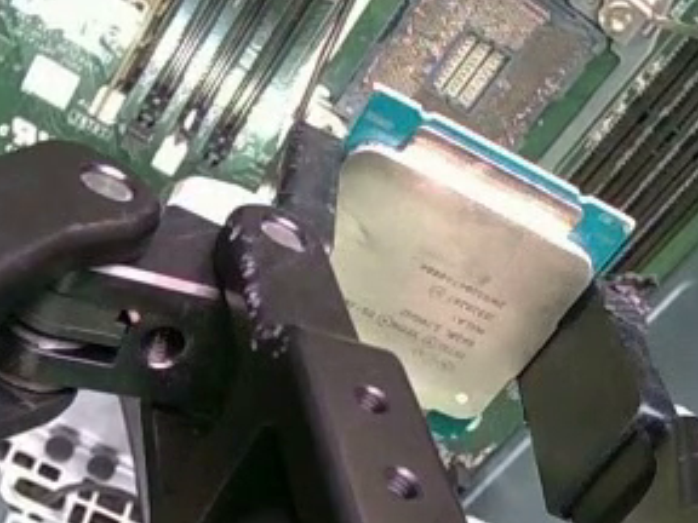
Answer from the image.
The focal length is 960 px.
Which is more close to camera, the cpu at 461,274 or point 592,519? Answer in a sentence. Weighing the cpu at 461,274 against point 592,519 for camera distance, the nearer is point 592,519.
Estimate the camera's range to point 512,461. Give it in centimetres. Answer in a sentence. Relative to the camera, point 512,461 sits at a depth of 32.7 cm.
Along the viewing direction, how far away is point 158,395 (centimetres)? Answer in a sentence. Point 158,395 appears at a camera distance of 10.8 cm.
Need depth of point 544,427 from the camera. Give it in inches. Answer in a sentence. Seen from the camera, point 544,427 lies at a depth of 5.7 in.
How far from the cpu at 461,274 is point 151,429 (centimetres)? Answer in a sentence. Measured point to point, point 151,429 and the cpu at 461,274 are 5.6 cm apart.
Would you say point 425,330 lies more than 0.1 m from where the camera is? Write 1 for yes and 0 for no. 1
